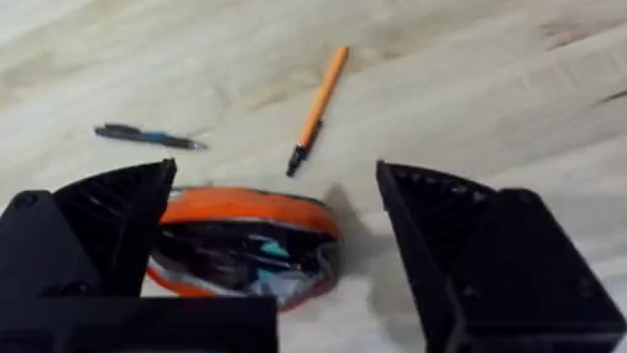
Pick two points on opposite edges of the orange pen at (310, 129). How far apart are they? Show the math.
Real size: about 14.3 cm
Endpoints: (292, 176), (343, 47)
Size in pixels = sqrt((343 - 292)^2 + (176 - 47)^2) = 139 px
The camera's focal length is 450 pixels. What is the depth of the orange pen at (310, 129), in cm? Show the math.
Depth = focal length * real size / size in pixels = 450 * 14.3 / 139 = 46.3 cm
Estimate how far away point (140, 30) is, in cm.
56.2
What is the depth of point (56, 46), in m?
0.598
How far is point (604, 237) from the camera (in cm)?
36.7
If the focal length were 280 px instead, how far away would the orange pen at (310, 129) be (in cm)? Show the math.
Depth = focal length * real size / size in pixels = 280 * 14.3 / 139 = 28.8 cm
